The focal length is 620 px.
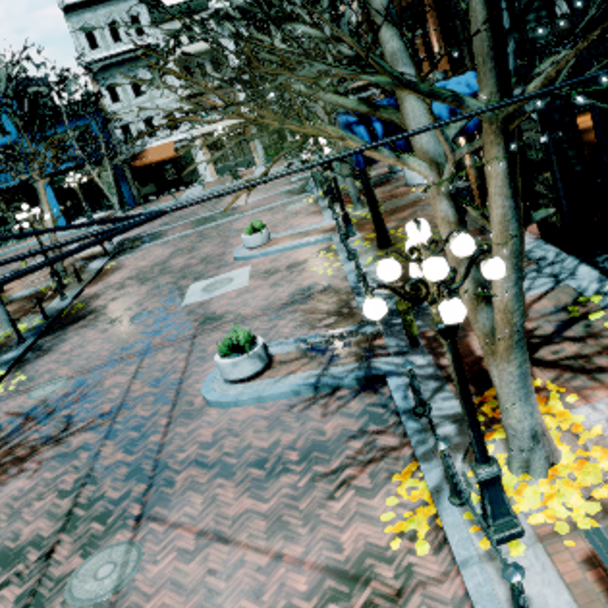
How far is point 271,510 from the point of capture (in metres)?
9.13

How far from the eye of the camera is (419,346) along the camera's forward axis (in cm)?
1159

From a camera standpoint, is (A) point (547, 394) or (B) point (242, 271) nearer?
(A) point (547, 394)

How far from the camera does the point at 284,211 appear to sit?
27305 millimetres

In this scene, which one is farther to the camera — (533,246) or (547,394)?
(533,246)

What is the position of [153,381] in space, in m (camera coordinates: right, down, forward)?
(-3.32, 1.61, 14.65)

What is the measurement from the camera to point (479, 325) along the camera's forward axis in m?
7.30

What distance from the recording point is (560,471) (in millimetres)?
7588

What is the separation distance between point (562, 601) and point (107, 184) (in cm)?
3942

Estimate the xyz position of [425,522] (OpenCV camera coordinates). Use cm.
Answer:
(151, 257, 788)

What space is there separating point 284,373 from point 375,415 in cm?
271

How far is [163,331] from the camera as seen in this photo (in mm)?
17625

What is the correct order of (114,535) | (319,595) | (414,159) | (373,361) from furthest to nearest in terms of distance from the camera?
(373,361)
(114,535)
(319,595)
(414,159)

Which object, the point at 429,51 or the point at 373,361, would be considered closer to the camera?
the point at 373,361

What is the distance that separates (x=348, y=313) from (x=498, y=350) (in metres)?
7.43

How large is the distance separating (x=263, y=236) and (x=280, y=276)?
147 inches

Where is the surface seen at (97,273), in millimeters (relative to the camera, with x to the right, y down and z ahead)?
(-8660, -1509, 27088)

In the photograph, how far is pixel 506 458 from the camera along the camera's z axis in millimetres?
8128

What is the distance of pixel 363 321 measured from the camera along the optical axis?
45.1 ft

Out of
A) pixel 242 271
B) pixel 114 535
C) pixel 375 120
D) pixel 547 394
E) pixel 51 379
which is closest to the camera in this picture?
pixel 547 394

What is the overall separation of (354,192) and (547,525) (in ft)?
54.8

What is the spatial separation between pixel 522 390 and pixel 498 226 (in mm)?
2195

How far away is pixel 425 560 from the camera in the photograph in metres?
7.38
